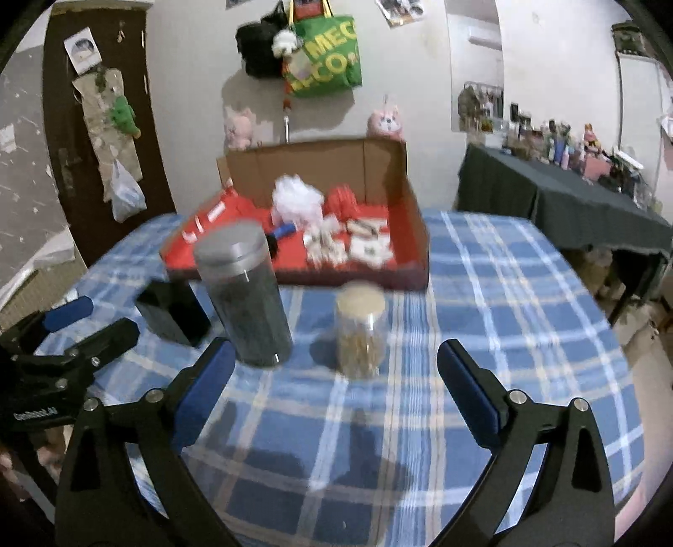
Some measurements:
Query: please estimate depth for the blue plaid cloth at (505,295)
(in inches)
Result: approximately 10.9 in
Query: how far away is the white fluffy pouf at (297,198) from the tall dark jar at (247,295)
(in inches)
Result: approximately 11.2 in
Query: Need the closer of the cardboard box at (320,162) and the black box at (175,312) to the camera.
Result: the black box
